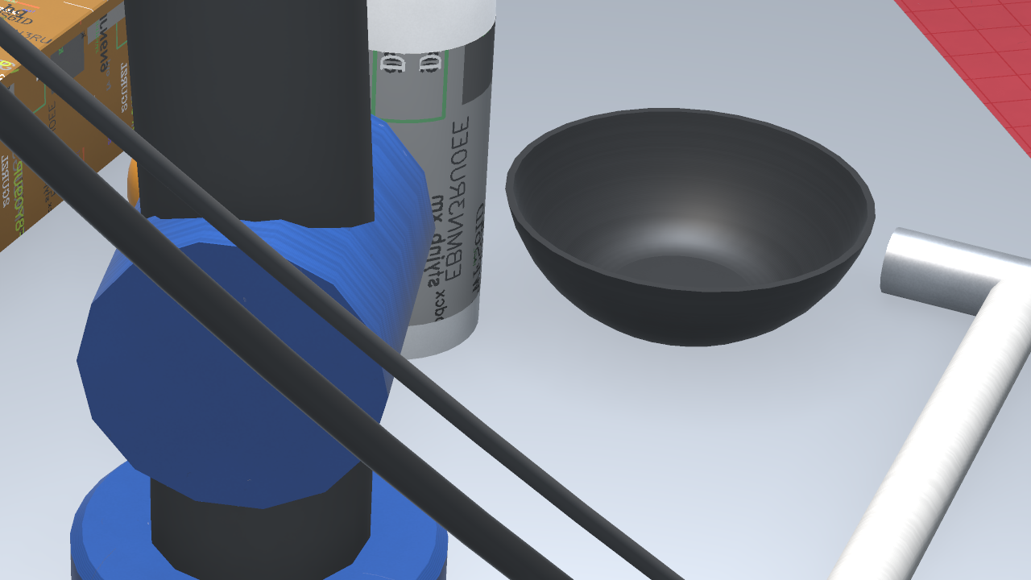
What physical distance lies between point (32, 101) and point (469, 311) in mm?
193

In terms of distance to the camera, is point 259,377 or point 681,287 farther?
point 681,287

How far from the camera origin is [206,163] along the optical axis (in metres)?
0.918

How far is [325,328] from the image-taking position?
92.4 centimetres

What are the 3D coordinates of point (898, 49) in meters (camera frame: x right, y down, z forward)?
(0.175, -0.110, 1.428)

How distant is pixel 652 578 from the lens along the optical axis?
0.614 metres

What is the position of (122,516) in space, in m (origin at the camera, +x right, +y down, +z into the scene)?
(-0.129, 0.074, 1.027)

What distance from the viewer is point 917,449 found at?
1.104 meters

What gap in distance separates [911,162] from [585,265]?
0.775 feet

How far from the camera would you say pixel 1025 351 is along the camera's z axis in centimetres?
118.0

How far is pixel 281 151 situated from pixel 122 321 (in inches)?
2.79

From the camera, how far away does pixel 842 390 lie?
118.0cm

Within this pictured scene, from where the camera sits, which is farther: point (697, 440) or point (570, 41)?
point (570, 41)

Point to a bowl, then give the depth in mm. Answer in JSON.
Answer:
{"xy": [688, 221], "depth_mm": 1261}

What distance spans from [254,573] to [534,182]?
0.936 ft

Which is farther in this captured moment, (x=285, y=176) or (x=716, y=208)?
(x=716, y=208)

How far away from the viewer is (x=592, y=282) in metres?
1.157

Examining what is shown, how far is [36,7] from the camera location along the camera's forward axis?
1249 millimetres
